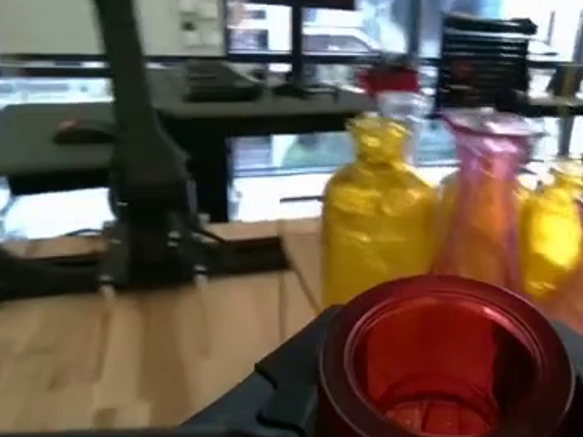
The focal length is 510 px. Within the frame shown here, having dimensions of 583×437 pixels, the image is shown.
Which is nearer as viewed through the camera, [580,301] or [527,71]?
[580,301]

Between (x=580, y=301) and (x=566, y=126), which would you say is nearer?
(x=580, y=301)

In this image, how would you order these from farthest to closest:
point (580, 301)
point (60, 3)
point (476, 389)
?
point (60, 3)
point (580, 301)
point (476, 389)

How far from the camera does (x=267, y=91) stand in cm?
116.0

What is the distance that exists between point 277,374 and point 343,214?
20.0 centimetres

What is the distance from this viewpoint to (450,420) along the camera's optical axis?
0.087m

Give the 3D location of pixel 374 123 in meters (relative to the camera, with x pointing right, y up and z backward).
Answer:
(0.045, 0.051, -0.274)

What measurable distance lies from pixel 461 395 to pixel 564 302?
0.494 ft

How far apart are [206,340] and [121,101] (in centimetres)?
28.4

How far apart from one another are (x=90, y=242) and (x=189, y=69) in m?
0.632

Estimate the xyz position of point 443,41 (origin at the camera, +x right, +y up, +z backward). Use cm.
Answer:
(68.9, 80.2, -225.6)

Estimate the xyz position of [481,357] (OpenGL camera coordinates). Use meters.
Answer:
(0.032, -0.024, -0.082)

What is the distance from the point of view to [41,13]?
3055 mm

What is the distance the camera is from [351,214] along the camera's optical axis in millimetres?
266

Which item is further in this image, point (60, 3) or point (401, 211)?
point (60, 3)

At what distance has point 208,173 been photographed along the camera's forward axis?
1074 mm

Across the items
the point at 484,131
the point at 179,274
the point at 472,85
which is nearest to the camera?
the point at 484,131

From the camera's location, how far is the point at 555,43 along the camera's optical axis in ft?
11.837

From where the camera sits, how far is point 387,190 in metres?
0.264

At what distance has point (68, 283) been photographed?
0.662m

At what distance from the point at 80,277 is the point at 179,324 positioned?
154mm

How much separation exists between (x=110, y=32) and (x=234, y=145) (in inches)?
19.04

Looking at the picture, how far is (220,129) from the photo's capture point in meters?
1.052
